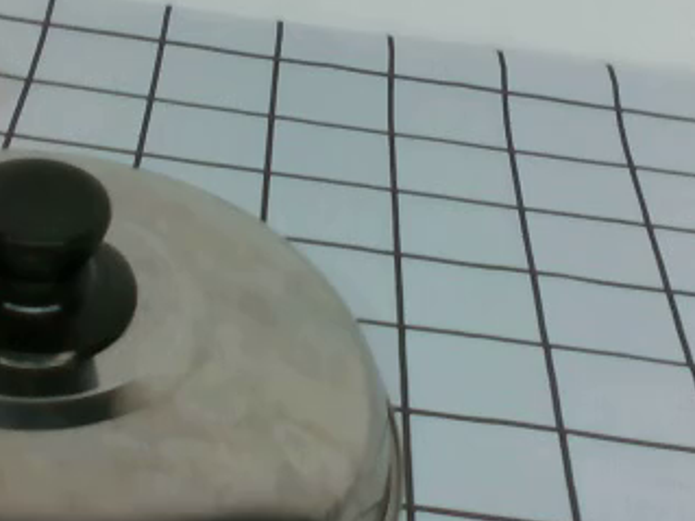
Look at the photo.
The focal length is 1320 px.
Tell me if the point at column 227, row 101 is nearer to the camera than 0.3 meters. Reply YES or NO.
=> NO
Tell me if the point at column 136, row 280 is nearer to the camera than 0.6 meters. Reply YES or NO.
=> YES
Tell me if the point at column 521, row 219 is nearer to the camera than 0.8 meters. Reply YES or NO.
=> YES
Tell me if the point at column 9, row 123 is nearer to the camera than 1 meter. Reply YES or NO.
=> YES
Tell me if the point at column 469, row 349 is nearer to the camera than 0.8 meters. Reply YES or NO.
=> YES
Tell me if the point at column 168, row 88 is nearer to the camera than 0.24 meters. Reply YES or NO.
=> NO
